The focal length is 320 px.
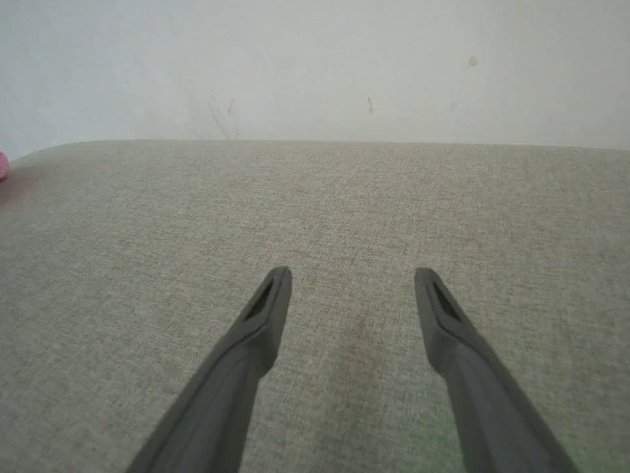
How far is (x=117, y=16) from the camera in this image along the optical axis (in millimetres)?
506

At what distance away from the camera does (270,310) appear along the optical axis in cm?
8.9

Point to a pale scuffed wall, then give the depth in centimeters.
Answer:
[356,66], 40.2 centimeters

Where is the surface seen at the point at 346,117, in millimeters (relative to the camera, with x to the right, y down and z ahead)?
(45, -168, 452)

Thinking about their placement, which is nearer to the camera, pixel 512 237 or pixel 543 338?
pixel 543 338

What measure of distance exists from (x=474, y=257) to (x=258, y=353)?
110 mm

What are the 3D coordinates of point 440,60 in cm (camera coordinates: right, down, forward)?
(14.3, -20.3, 35.5)

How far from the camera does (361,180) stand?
0.751 ft

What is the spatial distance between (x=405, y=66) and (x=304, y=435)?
399mm

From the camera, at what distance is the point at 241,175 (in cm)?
26.8

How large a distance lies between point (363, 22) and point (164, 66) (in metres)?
0.334

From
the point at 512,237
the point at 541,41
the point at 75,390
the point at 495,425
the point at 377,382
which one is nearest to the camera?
the point at 495,425

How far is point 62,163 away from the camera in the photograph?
0.394 m

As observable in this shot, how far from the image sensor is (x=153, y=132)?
25.25 inches

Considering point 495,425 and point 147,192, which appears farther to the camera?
point 147,192

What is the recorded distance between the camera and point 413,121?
41.4 centimetres

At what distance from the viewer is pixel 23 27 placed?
0.602 m

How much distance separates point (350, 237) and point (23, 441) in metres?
0.152
